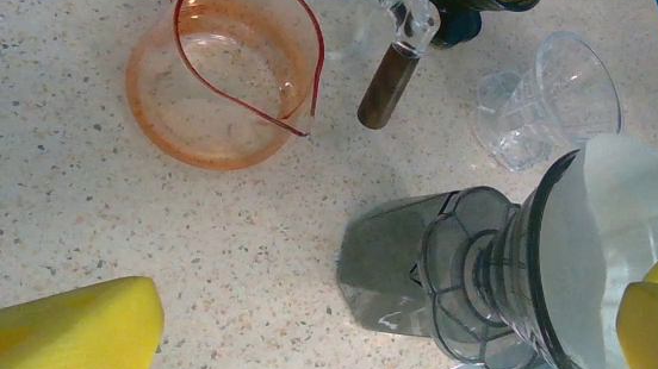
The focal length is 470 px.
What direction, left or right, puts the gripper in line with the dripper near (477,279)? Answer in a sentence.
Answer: I'd say right.
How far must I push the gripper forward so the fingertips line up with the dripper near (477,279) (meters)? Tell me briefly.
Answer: Around 0.102 meters forward.
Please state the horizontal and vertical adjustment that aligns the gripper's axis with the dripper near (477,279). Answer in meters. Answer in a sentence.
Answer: Shift 0.043 meters right and 0.091 meters down.
